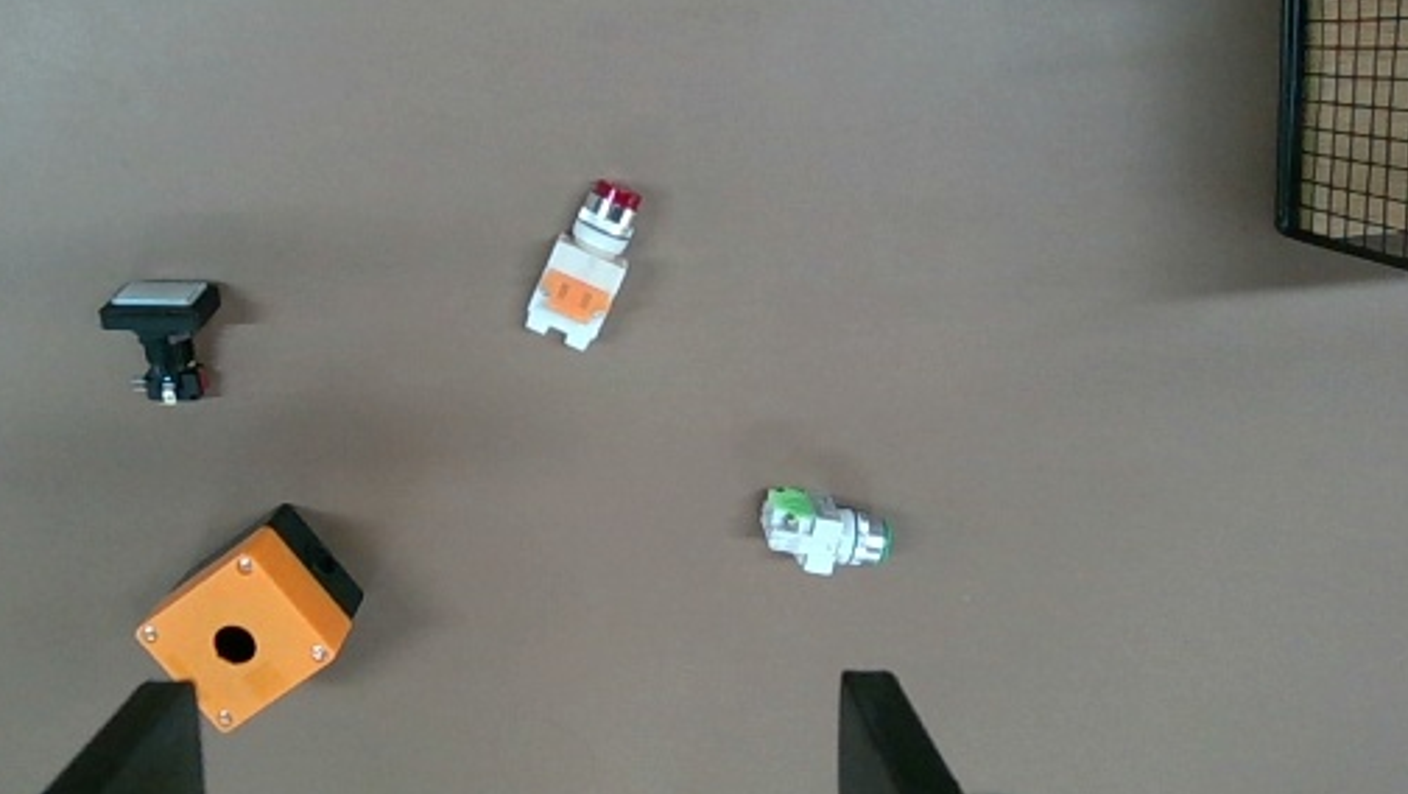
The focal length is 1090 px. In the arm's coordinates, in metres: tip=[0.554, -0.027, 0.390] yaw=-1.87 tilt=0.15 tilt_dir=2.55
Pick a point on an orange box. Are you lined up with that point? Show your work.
Orange box: pixel (261, 616)
Spot straight below the gripper: (606, 244)
Error right in the picture ≈ -0.169 m
Error up in the picture ≈ -0.171 m
Picture right, in the arm's axes = (cos(yaw), sin(yaw)) = (cos(-1.87), sin(-1.87)) = (-0.295, -0.956)
Picture up, in the arm's axes = (-sin(yaw), cos(yaw)) = (0.956, -0.295)
Move = error right * picture right + error up * picture up = -0.169 * (-0.295, -0.956) + (-0.171) * (0.956, -0.295) = (-0.114, 0.212) m
Target = tip + move = (0.554, -0.027) + (-0.114, 0.212) = (0.440, 0.185) m
Length of the move = sqrt((-0.114)^2 + 0.212^2) = 0.241 m
Lined up (within 0.02 m)? 0.241 >= 0.02, so no
